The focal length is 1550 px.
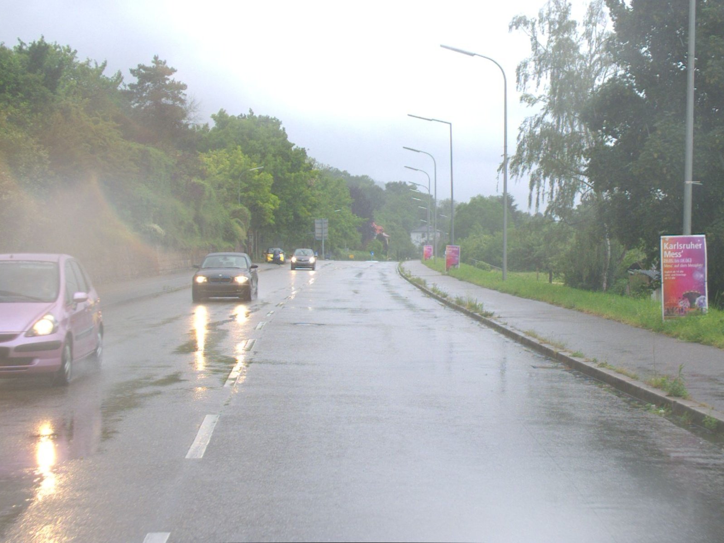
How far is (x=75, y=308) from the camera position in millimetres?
17967

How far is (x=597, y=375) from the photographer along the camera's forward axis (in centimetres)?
2023

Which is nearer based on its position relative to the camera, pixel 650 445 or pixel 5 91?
pixel 650 445

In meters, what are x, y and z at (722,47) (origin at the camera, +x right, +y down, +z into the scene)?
(9.52, -5.87, 41.09)

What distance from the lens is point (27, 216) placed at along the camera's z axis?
3966 cm

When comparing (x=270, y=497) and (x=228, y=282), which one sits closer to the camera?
(x=270, y=497)

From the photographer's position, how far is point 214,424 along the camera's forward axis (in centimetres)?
1408

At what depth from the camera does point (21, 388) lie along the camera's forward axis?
17.4 meters

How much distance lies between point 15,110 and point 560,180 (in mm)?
38817

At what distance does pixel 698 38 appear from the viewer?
143ft

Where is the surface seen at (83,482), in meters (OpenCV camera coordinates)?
(-1.82, 1.37, 10.11)

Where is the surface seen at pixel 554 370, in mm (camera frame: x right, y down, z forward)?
(2608, 1335, 21064)

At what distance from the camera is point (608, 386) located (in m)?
18.5

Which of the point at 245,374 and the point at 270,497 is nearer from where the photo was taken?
the point at 270,497

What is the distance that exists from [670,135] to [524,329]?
14215mm

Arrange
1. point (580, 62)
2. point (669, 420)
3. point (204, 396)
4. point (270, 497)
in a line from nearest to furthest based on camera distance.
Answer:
1. point (270, 497)
2. point (669, 420)
3. point (204, 396)
4. point (580, 62)

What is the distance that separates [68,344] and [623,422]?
664 centimetres

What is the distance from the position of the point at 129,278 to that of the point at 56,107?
1450 centimetres

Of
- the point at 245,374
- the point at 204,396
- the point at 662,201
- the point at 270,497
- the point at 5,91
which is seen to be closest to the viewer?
the point at 270,497

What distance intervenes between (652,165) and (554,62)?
35675mm

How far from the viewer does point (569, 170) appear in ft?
244

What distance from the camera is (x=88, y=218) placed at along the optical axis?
178 feet

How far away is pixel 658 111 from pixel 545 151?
111 feet
